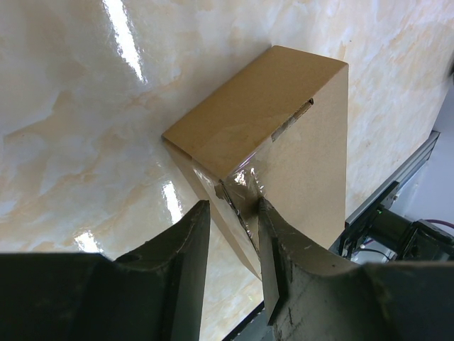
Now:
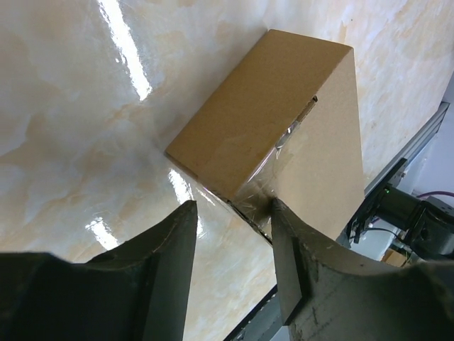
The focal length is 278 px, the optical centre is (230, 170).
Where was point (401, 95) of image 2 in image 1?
[394, 118]
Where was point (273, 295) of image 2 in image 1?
[263, 308]
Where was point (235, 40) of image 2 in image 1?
[245, 46]
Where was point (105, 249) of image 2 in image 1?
[108, 233]
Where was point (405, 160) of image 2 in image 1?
[397, 184]
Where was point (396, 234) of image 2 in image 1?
[388, 257]
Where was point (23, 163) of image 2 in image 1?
[47, 135]
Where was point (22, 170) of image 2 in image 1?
[45, 141]
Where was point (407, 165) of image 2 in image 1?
[399, 189]
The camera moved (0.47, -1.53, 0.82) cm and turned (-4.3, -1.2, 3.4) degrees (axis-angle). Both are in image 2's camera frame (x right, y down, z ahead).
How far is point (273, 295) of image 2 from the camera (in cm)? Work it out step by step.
Match in image 1: (263, 308)
Lens distortion: small
With the camera's turn undone = (263, 308) rotated by (4.3, 1.2, -3.4) degrees = (275, 281)
Disparity in y = 281 - 295 = -14 px
Pixels from centre = 281 - 170 = 111 px
Depth = (focal length × move down - pixels from centre × move ahead) / disparity = (278 × (-1.53) - 111 × 0.82) / (-14) = (-425.34 - 91.02) / (-14) = -516.36 / (-14) = 36.9 cm
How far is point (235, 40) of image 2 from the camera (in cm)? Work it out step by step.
Match in image 1: (245, 46)
Lens distortion: small
With the camera's turn undone = (245, 46) rotated by (4.3, 1.2, -3.4) degrees = (243, 19)
Disparity in y = 19 - 40 = -21 px
Pixels from centre = 19 - 170 = -151 px
Depth = (focal length × move down - pixels from centre × move ahead) / disparity = (278 × (-1.53) - (-151) × 0.82) / (-21) = (-425.34 - (-123.82)) / (-21) = -301.52 / (-21) = 14.4 cm
